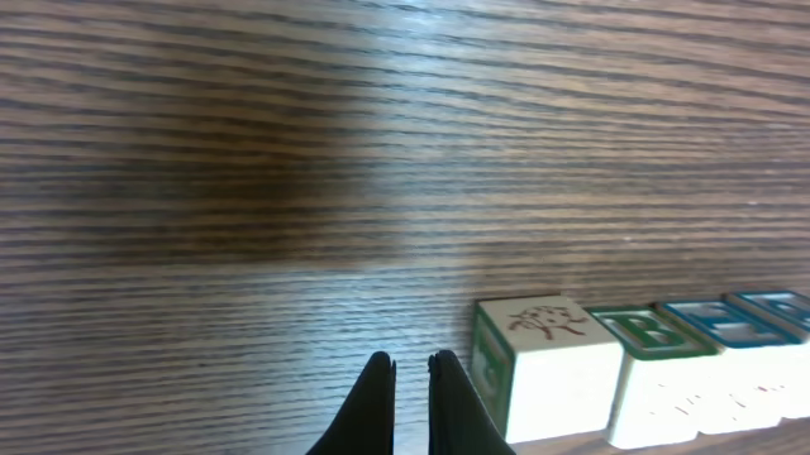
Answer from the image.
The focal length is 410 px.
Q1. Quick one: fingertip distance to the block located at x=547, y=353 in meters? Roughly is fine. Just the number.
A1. 0.04

